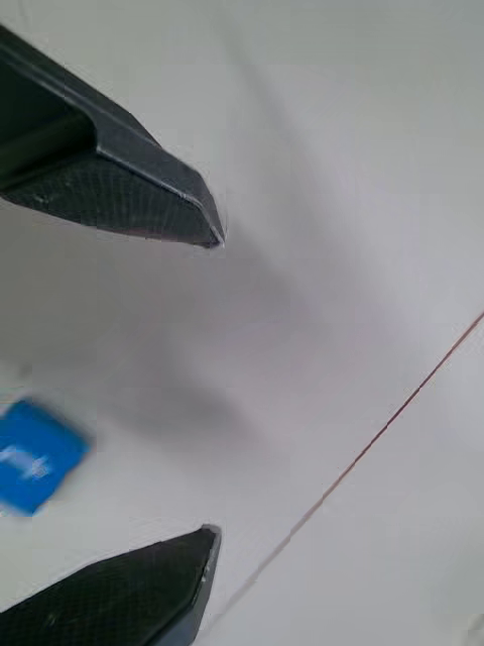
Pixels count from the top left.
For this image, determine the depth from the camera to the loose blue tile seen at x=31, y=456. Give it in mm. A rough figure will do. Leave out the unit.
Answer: 142
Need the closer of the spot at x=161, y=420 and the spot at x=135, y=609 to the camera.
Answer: spot at x=135, y=609
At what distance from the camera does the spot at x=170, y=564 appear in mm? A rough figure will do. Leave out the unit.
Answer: 82
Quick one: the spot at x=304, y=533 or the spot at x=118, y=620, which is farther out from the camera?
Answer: spot at x=304, y=533
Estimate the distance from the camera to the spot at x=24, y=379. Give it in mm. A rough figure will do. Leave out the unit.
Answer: 140
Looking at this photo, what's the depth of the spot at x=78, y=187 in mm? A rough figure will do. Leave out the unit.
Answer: 64
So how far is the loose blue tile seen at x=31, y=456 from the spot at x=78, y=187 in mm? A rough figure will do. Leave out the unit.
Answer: 117
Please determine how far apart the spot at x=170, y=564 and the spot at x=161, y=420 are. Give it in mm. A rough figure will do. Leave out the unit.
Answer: 85
